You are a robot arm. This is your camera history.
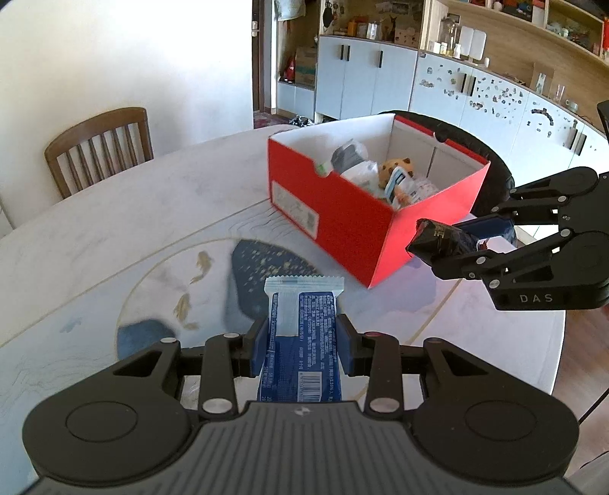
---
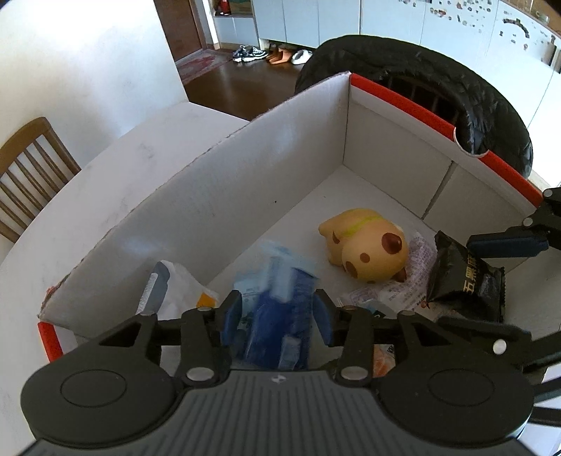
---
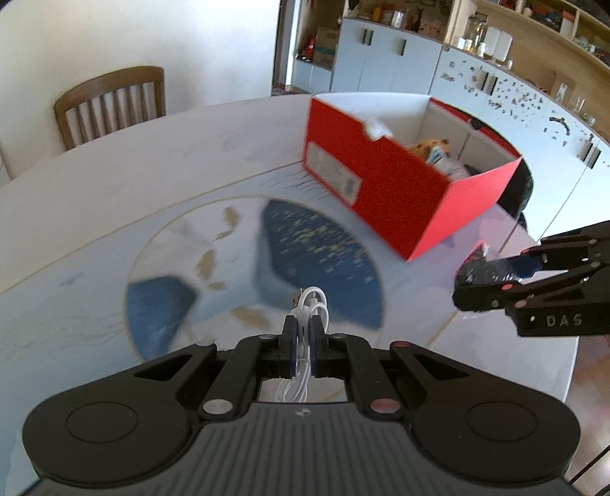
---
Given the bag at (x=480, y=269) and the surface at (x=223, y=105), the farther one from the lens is the surface at (x=223, y=105).
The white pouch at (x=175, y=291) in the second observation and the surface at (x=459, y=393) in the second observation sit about 14.3 centimetres from each other.
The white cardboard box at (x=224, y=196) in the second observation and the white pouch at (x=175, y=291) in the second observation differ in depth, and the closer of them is the white pouch.
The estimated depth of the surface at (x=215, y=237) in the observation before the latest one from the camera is 18.4 centimetres.
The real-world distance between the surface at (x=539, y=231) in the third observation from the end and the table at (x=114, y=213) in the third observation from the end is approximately 223.5 centimetres.
